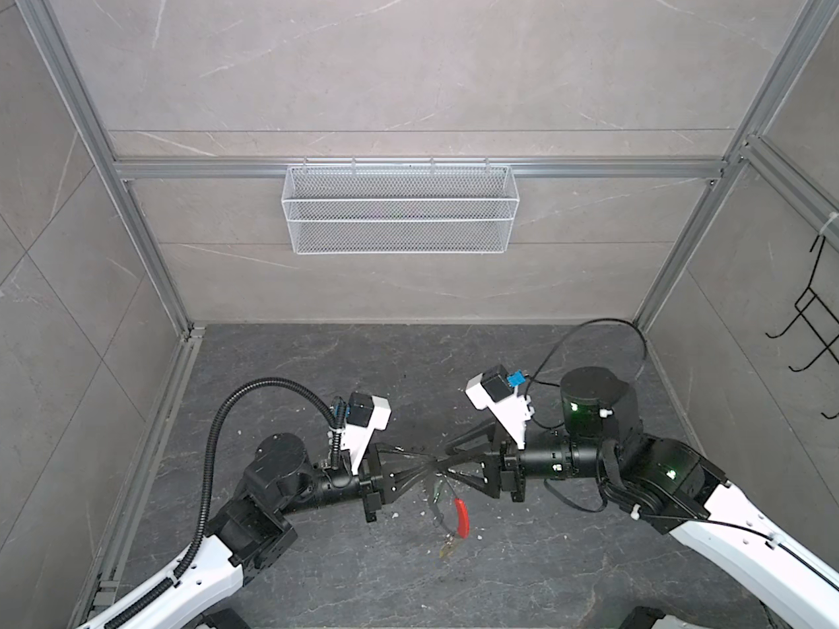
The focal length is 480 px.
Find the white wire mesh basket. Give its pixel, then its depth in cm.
(321, 203), 91.9 cm
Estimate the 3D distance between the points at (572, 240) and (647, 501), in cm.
75.9
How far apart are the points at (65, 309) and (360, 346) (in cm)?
61.0
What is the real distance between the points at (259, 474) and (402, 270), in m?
0.727
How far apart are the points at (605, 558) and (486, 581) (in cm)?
22.3
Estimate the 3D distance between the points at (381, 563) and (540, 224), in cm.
76.7
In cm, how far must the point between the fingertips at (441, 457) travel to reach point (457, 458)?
4.3
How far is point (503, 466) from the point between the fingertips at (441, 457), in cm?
9.9
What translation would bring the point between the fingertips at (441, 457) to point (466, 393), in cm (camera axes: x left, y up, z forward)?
-2.1, 8.5, -6.2
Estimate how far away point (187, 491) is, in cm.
94.7
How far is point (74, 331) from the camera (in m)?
0.858
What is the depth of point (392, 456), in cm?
59.3
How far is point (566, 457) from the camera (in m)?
0.538
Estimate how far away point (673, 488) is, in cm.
45.6
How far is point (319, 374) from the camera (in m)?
1.129
